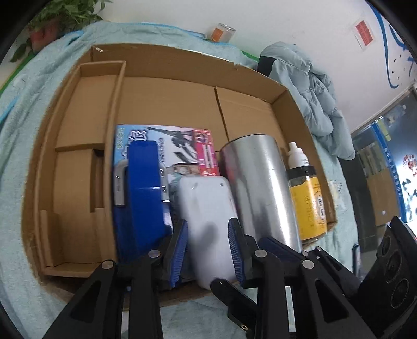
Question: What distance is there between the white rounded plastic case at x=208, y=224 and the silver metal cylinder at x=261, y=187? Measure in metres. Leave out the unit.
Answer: 0.069

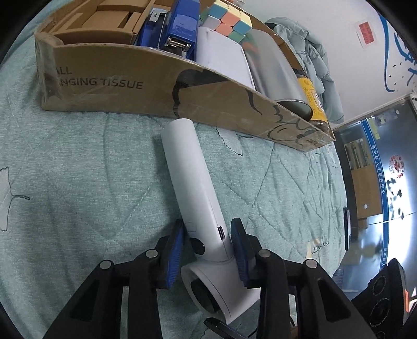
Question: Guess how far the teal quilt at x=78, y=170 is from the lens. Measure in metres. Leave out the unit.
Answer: 0.090

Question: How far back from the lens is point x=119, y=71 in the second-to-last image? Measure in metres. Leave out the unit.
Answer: 0.168

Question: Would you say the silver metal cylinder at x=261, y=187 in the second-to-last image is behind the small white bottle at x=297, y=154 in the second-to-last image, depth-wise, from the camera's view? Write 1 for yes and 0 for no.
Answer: 0

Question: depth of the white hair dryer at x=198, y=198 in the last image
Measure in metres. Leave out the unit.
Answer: 0.108

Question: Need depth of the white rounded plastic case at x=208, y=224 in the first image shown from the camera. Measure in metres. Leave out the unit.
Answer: 0.150

